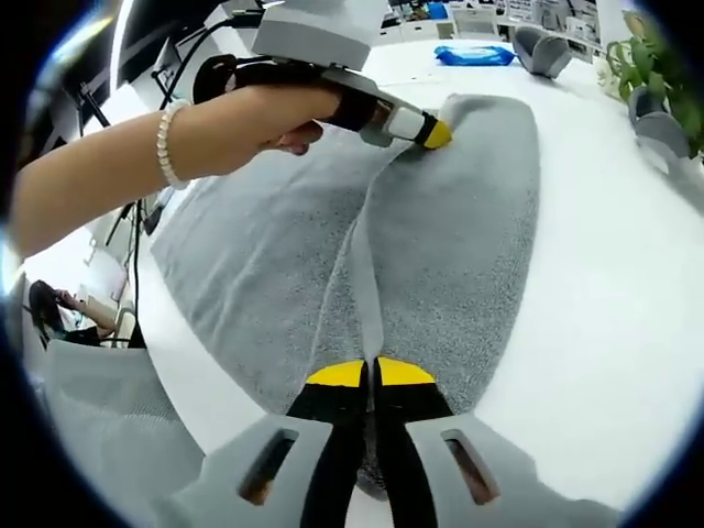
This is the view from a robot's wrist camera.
**Question:** I'm checking: the point at (x=167, y=296) further than 11 centimetres from the camera?
A. Yes B. No
**Answer:** A.

**Question:** What's the z-distance of the towel @ (x=473, y=231) from the camera?
A. 14 centimetres B. 8 centimetres
**Answer:** A.

**Question:** What's the spatial distance between the point at (x=178, y=296) and the point at (x=167, y=296)?
A. 8 centimetres B. 4 centimetres
**Answer:** B.

**Question:** Which of the point at (x=167, y=287) and the point at (x=388, y=241) is the camera farther from?
A. the point at (x=388, y=241) B. the point at (x=167, y=287)
**Answer:** B.

**Question:** Is the camera closer to the point at (x=559, y=286) than to the point at (x=178, y=296)?
A. Yes B. No
**Answer:** A.

**Question:** How far is the point at (x=212, y=191) from where the picture was taken?
A. 111 centimetres B. 32 centimetres C. 60 centimetres D. 207 centimetres
**Answer:** B.

